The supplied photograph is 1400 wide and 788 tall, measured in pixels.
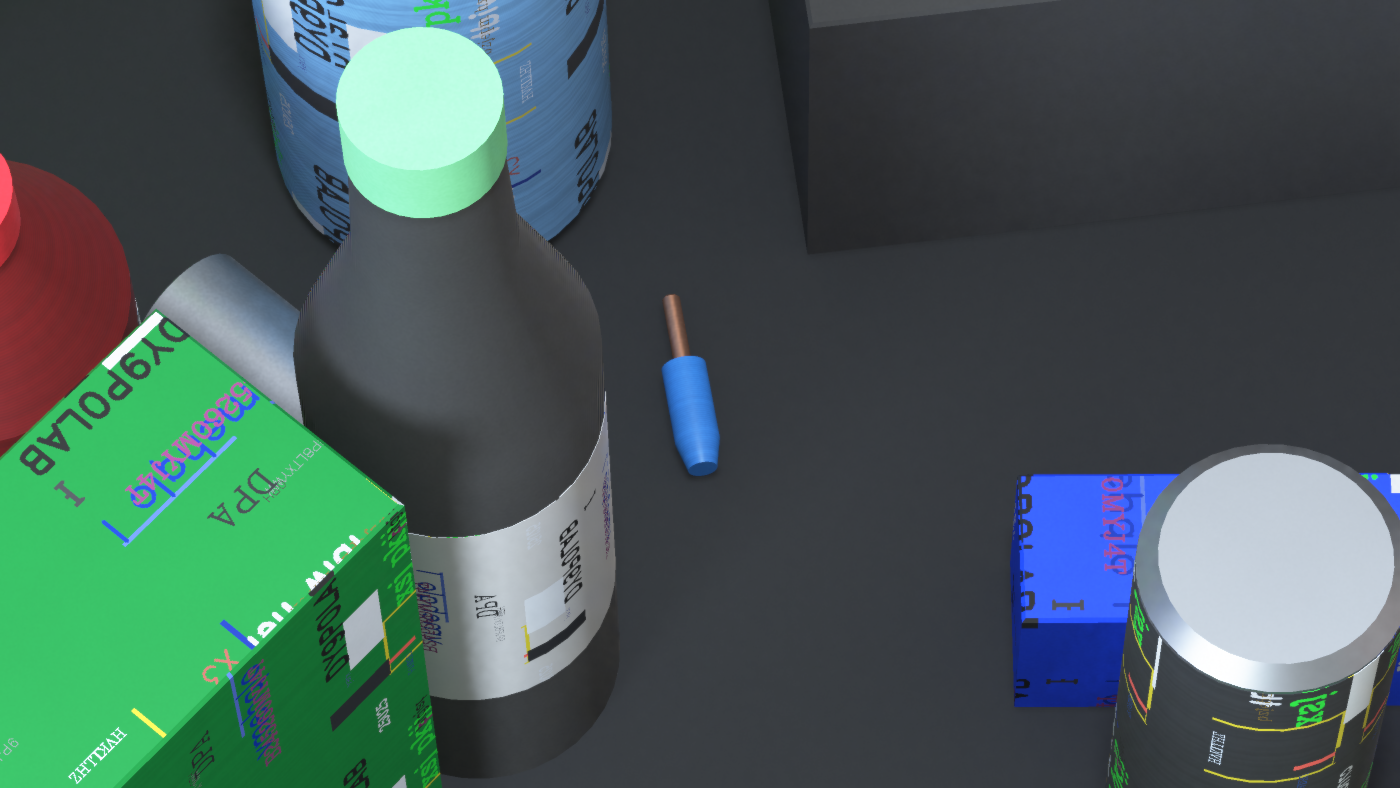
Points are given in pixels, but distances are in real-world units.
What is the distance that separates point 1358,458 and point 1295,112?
0.077 metres

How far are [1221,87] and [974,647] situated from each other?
0.133 meters

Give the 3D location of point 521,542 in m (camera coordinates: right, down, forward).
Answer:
(-0.035, 0.029, 1.077)

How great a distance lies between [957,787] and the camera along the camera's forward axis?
116.7 cm

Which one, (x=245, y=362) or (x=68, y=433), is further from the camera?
(x=245, y=362)

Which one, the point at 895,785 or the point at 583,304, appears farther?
the point at 895,785

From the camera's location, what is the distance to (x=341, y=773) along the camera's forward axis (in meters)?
1.082

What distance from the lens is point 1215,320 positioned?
122.0 cm

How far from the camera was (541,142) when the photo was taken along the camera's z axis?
118.7 centimetres

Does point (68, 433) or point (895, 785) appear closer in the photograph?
point (68, 433)

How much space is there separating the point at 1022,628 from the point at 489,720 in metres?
0.113

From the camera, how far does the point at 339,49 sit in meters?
1.144

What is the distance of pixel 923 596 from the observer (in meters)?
1.189

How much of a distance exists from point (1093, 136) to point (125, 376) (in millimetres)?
260

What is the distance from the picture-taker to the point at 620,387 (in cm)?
121.4

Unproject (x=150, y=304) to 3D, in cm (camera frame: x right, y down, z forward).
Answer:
(-12.3, -2.0, 122.5)

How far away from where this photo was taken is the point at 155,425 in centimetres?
102.9
